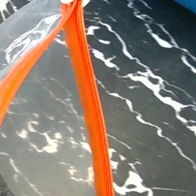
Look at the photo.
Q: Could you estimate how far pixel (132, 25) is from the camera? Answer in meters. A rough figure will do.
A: About 0.46 meters
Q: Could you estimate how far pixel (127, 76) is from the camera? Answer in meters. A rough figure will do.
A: About 0.42 meters
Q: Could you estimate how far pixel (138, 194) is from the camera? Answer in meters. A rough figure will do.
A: About 0.36 meters
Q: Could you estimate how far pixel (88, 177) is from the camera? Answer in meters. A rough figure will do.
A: About 0.35 meters
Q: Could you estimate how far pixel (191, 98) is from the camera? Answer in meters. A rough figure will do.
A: About 0.43 meters
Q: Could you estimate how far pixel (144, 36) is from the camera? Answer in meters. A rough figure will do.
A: About 0.45 meters
